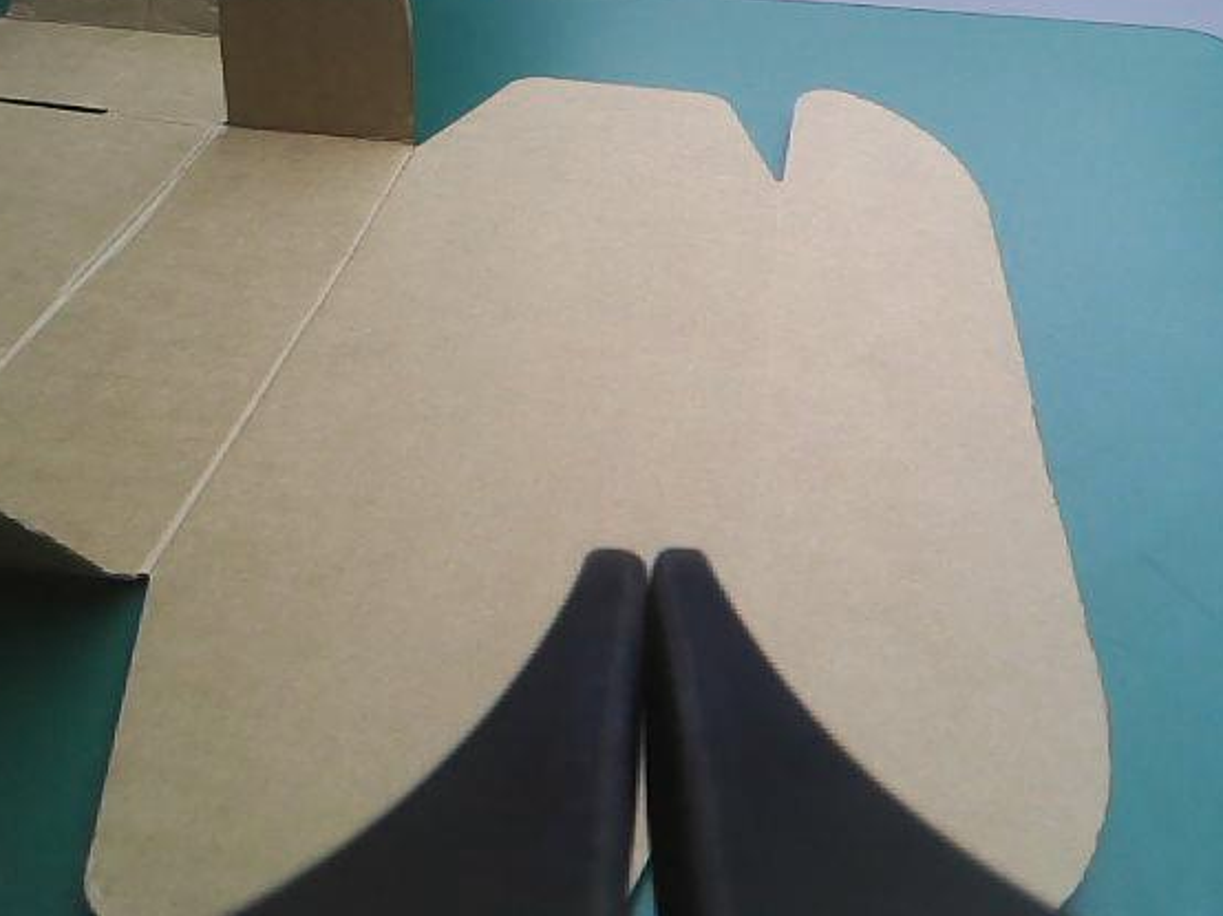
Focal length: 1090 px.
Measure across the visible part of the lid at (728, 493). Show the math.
Real size ≈ 28.4 cm
Endpoints: (200, 502), (1050, 489)
Size in the image = √((1050 - 200)² + (502 - 489)²) = 850 px
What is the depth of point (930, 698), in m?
0.311
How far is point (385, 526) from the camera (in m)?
0.346
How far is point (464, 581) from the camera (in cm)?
33.2
